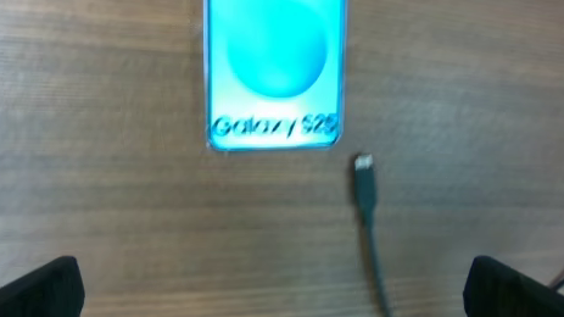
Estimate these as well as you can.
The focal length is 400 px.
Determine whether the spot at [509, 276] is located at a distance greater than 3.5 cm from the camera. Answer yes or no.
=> yes
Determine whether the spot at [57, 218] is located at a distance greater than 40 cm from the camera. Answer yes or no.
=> no
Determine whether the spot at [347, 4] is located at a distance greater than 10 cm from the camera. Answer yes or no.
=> yes
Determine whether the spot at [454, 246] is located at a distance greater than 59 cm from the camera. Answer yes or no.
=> no
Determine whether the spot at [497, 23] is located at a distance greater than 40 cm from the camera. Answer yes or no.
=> no
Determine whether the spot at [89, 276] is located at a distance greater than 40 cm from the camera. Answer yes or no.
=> no
